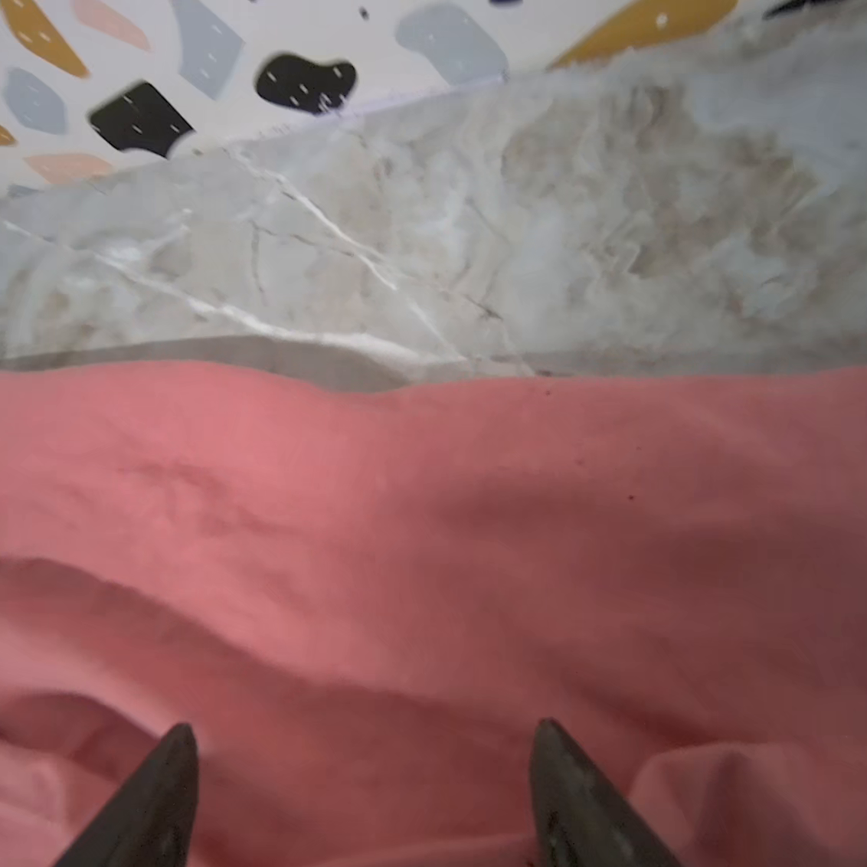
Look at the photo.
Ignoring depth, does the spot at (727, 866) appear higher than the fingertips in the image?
no

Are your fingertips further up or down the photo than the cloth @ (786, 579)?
down

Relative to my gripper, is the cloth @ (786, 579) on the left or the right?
right

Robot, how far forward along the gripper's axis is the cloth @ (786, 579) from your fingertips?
about 2.4 centimeters

